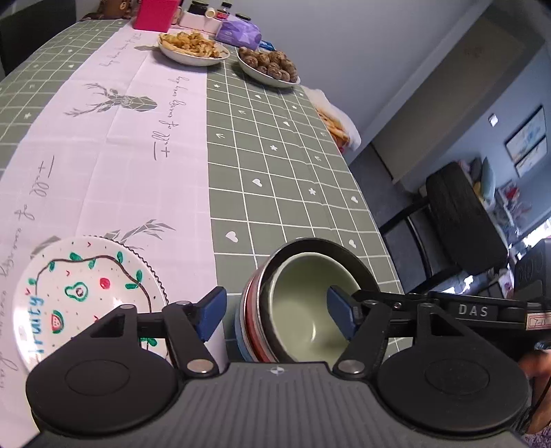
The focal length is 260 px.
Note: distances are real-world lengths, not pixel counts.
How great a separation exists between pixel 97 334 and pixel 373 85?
1.558m

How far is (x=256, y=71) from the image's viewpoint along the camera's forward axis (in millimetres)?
538

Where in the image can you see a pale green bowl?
(303, 303)

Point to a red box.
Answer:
(155,13)

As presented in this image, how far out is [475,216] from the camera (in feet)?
2.301

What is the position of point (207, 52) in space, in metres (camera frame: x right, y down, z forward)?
(-0.166, -0.431, 0.497)

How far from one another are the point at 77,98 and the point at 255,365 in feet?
1.595

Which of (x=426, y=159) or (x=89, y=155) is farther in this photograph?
(x=426, y=159)

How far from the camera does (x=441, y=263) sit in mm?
2134

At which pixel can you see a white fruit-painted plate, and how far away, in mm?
(86, 293), 171 mm

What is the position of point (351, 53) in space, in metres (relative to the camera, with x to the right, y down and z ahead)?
(0.377, -0.884, 1.018)

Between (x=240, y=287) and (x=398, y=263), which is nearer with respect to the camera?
(x=240, y=287)

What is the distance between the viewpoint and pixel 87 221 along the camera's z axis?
22.3cm

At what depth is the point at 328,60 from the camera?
1041 millimetres

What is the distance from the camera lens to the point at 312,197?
1.373ft

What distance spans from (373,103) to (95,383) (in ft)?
5.397

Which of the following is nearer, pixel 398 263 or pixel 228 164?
pixel 228 164

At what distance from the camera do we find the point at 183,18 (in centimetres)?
64.4

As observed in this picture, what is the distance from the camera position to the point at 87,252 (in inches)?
7.31

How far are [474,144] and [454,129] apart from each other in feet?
1.176

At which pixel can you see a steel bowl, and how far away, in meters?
(362,272), 0.218 meters
